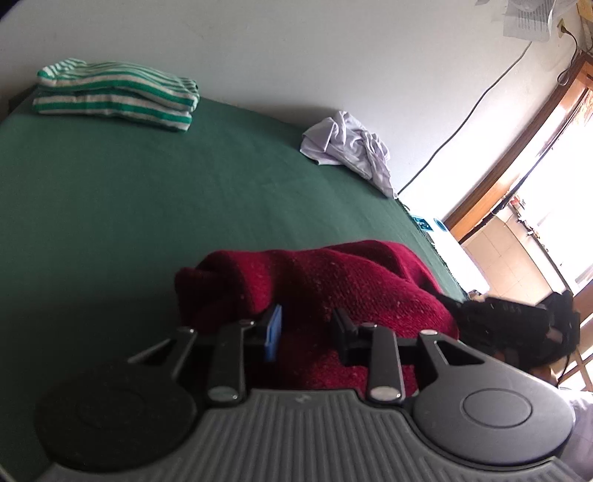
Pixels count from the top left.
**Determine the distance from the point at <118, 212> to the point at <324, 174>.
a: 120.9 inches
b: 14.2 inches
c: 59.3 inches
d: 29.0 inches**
b: 14.2 inches

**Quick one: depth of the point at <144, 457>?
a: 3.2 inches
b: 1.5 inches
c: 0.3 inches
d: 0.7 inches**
b: 1.5 inches

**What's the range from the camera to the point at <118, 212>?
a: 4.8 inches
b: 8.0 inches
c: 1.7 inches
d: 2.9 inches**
b: 8.0 inches

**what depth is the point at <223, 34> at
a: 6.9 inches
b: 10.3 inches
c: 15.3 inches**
c: 15.3 inches

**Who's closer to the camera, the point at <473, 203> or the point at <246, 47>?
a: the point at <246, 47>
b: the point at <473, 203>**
a: the point at <246, 47>

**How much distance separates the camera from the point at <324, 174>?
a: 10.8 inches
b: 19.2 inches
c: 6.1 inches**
b: 19.2 inches

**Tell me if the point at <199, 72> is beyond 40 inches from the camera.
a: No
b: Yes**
a: No

